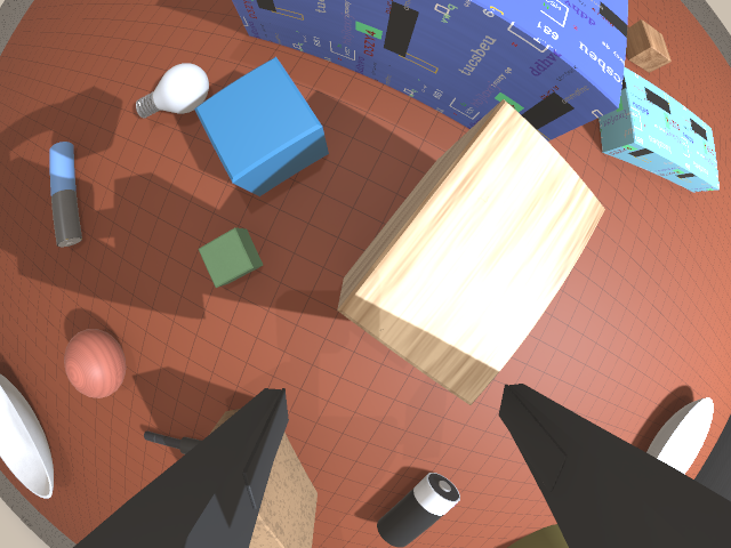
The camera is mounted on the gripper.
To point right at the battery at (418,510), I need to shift 0.02m right and 0.10m down.
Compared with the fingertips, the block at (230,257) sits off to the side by 0.07m left.
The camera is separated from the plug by 0.14m.
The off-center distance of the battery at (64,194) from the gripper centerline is 0.19m left.
